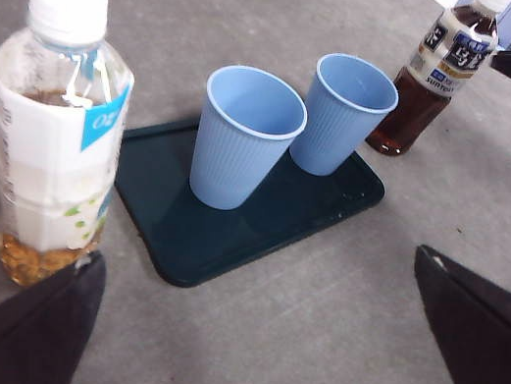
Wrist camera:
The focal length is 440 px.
1. If this photo were mirrored left to right, would the white cap at pixel (68, 10) end up on the left half?
No.
2. If this photo were flipped top to bottom, which half would the bottle at pixel (61, 84) appear in, right or left?
Left.
3. If the photo were flipped upside down, which of the white cap at pixel (68, 10) or the bottle at pixel (61, 84) would end up nearer the top edge?
The bottle.
4. If the white cap at pixel (68, 10) were slid left in the camera's view with the gripper held still, would the two get closer?
No.
5. Bucketing x into two bins where bin 0 is the left half, which does the bottle at pixel (61, 84) fall in, column 1 or column 0?
Column 0.
